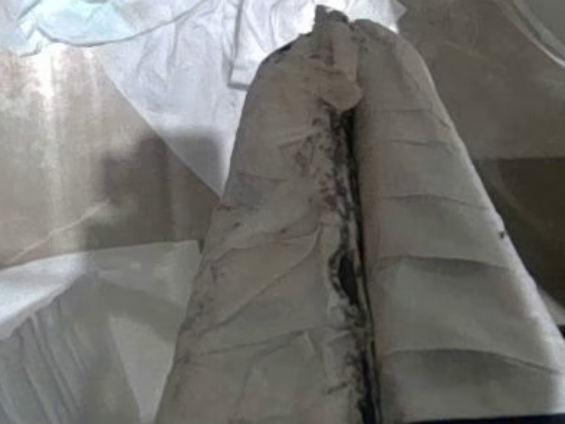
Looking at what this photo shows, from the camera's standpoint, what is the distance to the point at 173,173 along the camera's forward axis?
2.005 feet

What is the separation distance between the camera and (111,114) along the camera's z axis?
605mm

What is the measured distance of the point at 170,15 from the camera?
592mm

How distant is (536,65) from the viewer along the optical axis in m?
0.610

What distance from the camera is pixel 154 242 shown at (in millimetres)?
615

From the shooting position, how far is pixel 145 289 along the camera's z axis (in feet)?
1.904

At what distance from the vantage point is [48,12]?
1.930 ft

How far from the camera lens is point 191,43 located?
0.598 m
